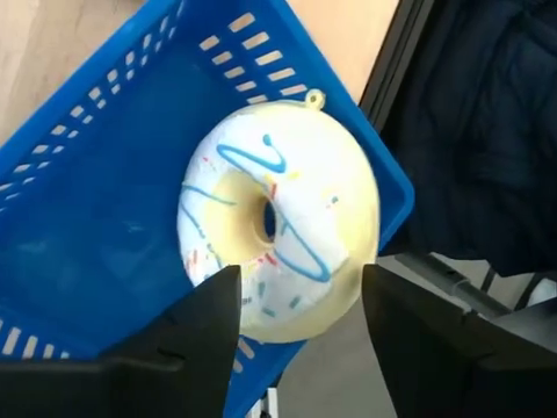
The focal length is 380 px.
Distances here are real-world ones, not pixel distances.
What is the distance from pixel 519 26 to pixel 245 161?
25.2cm

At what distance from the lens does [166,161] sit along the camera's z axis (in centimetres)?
15.3

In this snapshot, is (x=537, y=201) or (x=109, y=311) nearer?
(x=109, y=311)

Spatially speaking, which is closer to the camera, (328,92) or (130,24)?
(130,24)

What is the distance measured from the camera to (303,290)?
113 millimetres

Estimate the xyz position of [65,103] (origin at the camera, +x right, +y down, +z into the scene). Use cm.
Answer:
(-4.9, -2.4, 8.4)

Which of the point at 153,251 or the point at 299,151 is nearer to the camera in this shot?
the point at 299,151

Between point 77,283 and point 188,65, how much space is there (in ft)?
0.32

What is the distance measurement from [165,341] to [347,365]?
5.297 ft

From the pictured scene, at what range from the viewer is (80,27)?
131 mm

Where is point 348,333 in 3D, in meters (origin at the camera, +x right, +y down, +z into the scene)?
(0.275, 0.492, 1.481)

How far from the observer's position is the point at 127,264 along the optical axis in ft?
0.51

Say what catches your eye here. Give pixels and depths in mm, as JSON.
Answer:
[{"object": "blue basket", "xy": [70, 232], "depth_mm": 143}]

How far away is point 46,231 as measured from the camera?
0.14 m

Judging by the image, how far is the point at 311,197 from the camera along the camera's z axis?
0.11 meters

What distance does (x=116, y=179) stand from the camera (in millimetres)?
146

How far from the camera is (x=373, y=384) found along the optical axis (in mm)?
1625
